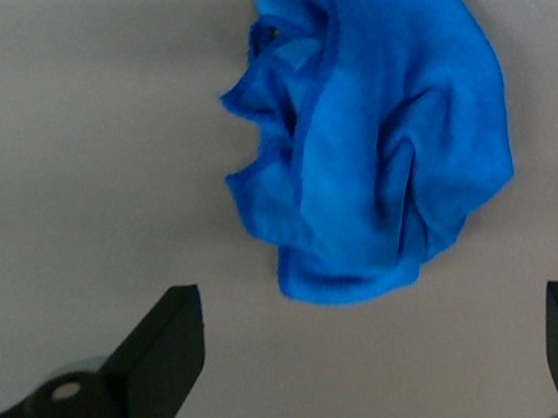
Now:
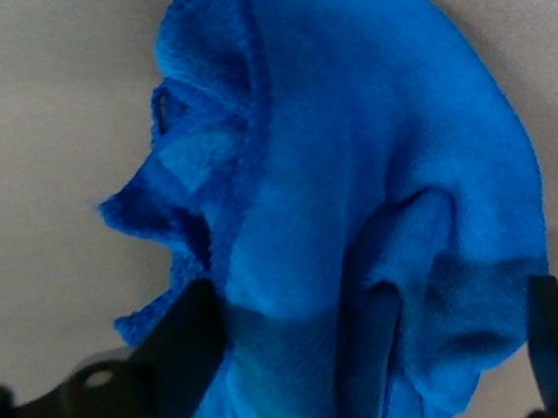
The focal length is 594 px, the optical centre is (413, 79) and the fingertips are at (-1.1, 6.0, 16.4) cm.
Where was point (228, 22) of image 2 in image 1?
out of view
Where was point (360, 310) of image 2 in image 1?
[389, 156]
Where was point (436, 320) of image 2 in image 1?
[436, 172]
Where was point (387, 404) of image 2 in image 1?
[404, 222]
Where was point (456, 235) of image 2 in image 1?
[449, 118]
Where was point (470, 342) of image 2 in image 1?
[457, 191]
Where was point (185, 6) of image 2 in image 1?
out of view
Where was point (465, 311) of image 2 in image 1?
[454, 168]
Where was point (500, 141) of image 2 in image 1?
[477, 55]
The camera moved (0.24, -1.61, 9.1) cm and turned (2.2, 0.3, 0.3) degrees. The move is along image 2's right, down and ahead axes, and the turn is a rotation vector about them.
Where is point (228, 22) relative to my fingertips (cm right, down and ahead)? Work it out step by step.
Same point in image 1: out of view, so can't triangulate
Estimated depth ≈ 14.5 cm
Right of the camera = (x − centre x) × depth ÷ focal length = (228 − 413) × 14.5 ÷ 594 = -4.5 cm
Down from the camera = (y − centre y) × depth ÷ focal length = (22 − 79) × 14.5 ÷ 594 = -1.4 cm
From the fingertips = (right, down, depth) − fingertips = (-4.5, -1.4, 14.5) − (-1.1, 6.0, 16.4) = (-3.4, -7.4, -1.9) cm
Would closing now pinch that exact spot? no
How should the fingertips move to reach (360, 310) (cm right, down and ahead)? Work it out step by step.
Same point in image 1: (389, 156)
Lens distortion: small
Corrected for the turn = (389, 156) rotated by (-2.2, -0.3, -0.3) degrees = (386, 179)
Shift in y = 179 − 310 = -131 px
Pixels from centre = 179 − 79 = 100 px
Depth = (focal length × move down − pixels from centre × move ahead) ÷ shift = (594 × (-1.61) − 100 × 9.1) ÷ (-131) = (-956.34 − 910) ÷ (-131) = -1866.34 ÷ (-131) = 14.2 cm
Right of the camera = (x − centre x) × depth ÷ focal length = (360 − 413) × 14.2 ÷ 594 = -1.3 cm
Down from the camera = (y − centre y) × depth ÷ focal length = (310 − 79) × 14.2 ÷ 594 = 5.5 cm
From the fingertips = (right, down, depth) − fingertips = (-1.3, 5.5, 14.2) − (-1.1, 6.0, 16.4) = (-0.2, -0.5, -2.2) cm
Would closing now pinch that exact spot? yes
